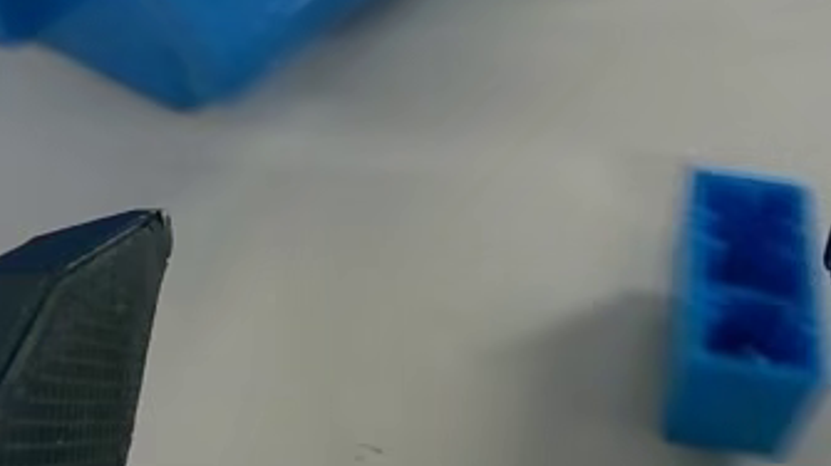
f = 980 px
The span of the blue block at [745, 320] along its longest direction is 3.8 cm.
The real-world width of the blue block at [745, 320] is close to 1.7 cm.
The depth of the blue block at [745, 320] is 12.2 cm.
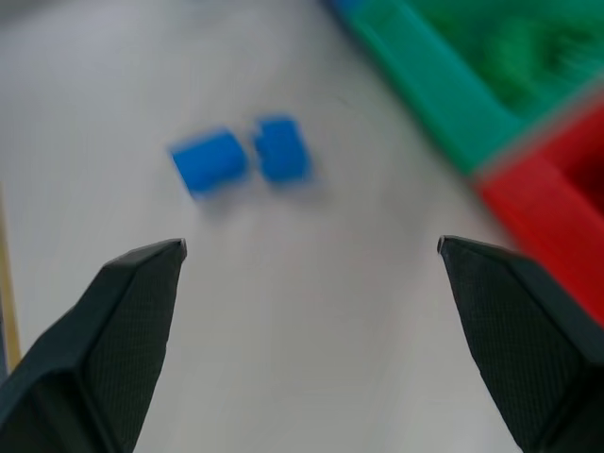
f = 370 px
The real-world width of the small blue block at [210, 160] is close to 3.4 cm.
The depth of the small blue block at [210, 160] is 18.8 cm.
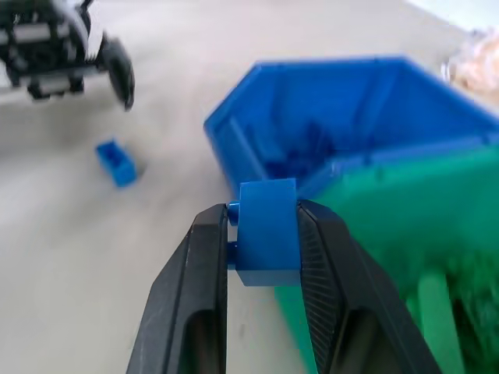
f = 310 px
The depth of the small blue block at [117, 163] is 23.4 cm.
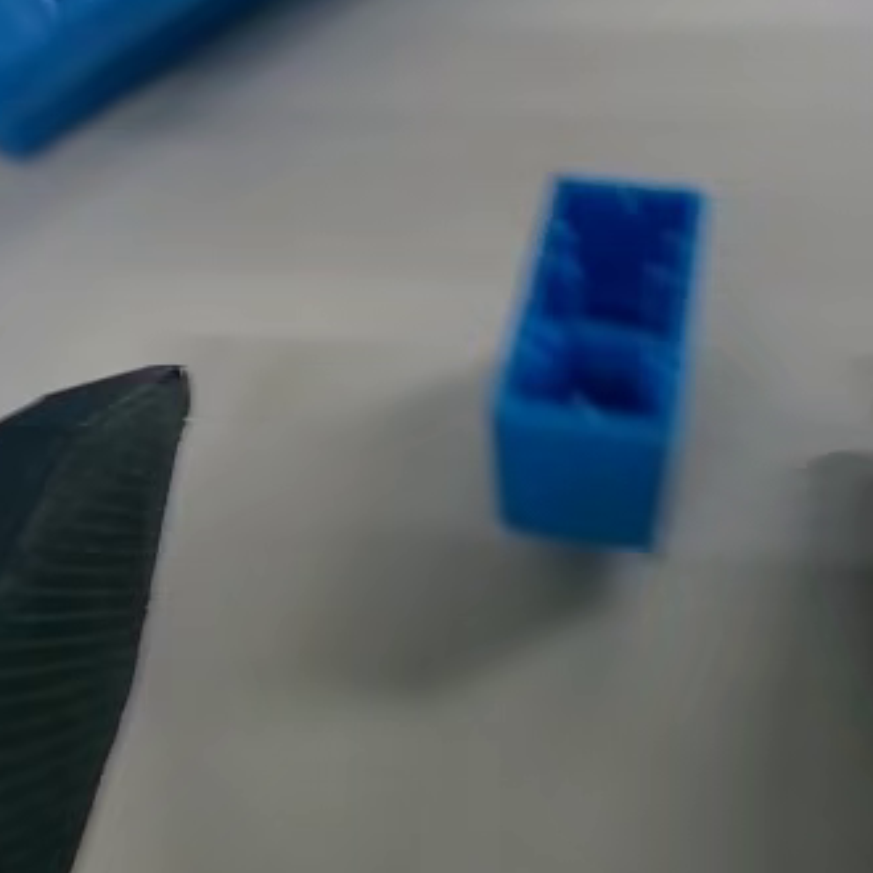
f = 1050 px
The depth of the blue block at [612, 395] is 9.9 cm.
